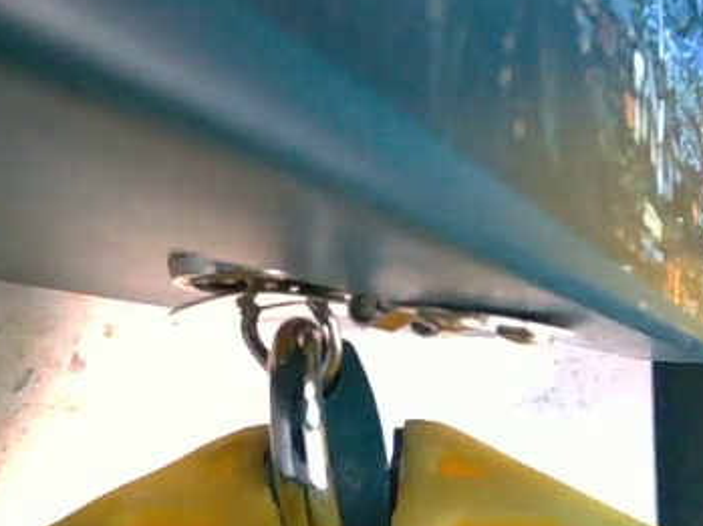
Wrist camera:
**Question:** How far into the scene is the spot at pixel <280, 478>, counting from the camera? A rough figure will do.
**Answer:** 7 cm.

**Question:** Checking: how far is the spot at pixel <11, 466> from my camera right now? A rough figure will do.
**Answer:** 10 cm.

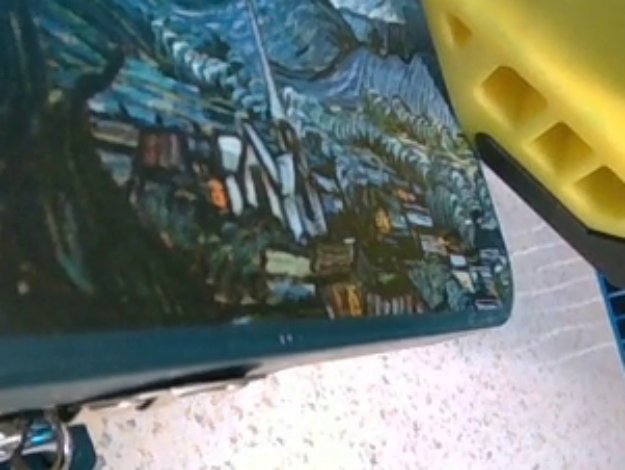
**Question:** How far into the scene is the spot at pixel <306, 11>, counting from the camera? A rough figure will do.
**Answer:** 10 cm.

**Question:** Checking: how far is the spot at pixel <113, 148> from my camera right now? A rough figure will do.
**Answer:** 6 cm.

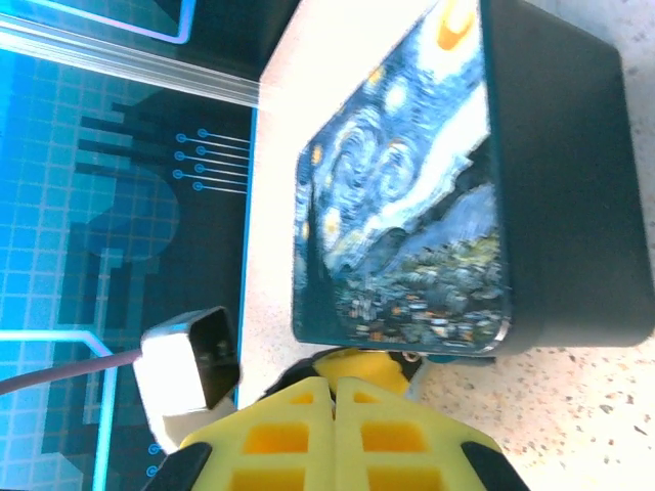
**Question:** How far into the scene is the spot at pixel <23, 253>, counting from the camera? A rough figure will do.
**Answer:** 65 cm.

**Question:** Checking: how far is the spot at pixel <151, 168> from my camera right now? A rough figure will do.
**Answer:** 75 cm.

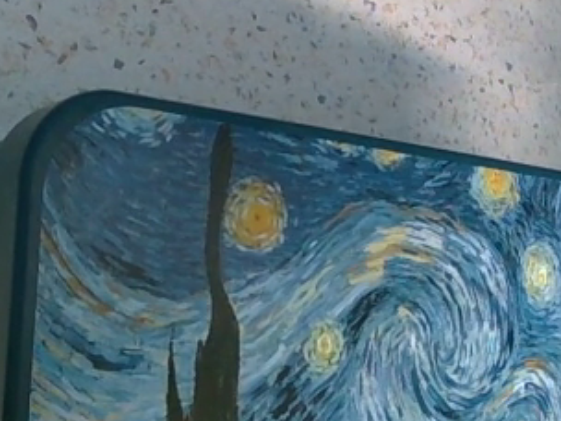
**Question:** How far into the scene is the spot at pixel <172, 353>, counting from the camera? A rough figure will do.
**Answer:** 11 cm.

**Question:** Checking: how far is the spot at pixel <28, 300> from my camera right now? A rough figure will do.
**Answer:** 10 cm.

